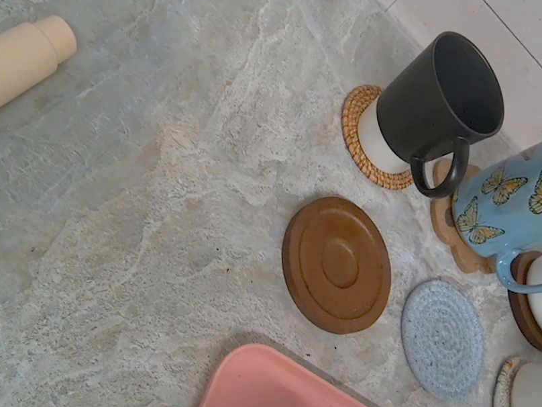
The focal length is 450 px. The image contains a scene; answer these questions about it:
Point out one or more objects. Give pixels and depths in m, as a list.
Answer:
- woven rattan coaster (353, 112): 0.453 m
- covered dark wooden coaster (522, 317): 0.489 m
- paw-shaped coaster (467, 255): 0.476 m
- bare brown wooden coaster (335, 265): 0.383 m
- grey-blue crochet coaster (442, 339): 0.420 m

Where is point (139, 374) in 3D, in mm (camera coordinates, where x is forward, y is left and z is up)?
(284, 85, -103)

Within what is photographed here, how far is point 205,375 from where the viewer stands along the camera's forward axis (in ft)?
1.002

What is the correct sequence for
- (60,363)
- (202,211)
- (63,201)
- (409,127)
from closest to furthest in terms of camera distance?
(60,363) → (63,201) → (202,211) → (409,127)

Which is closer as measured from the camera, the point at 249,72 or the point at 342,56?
the point at 249,72

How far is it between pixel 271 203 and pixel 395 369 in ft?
0.574

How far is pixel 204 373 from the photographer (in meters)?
0.305

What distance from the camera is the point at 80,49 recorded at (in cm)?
33.4

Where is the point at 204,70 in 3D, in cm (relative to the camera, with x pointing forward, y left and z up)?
(38.4, 5.7, 10.3)

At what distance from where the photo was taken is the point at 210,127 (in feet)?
1.212

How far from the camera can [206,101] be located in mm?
375

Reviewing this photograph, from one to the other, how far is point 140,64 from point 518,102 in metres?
0.490

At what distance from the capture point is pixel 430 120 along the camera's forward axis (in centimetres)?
36.9

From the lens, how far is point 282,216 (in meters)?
0.379

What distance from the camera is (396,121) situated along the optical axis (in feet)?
1.298

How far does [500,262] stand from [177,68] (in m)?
0.359

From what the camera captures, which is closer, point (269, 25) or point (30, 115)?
point (30, 115)

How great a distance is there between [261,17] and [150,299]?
271 millimetres
